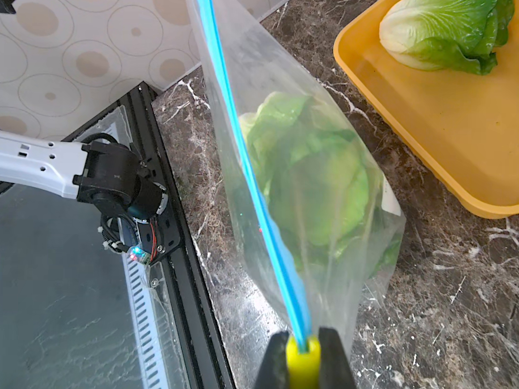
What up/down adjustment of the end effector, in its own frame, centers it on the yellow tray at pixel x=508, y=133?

6.2 centimetres down

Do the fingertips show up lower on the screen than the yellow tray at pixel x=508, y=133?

yes

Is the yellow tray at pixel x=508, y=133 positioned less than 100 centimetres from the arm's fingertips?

yes

